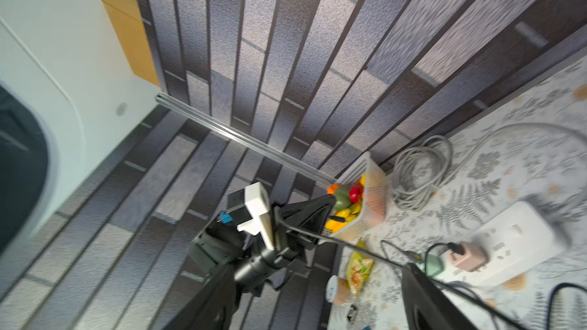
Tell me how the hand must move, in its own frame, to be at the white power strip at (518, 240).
The TCP reaches the white power strip at (518, 240) after a tool-frame translation of 12.0 inches right, 6.8 inches down and 7.1 inches forward.
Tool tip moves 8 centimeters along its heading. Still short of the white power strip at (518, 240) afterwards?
yes
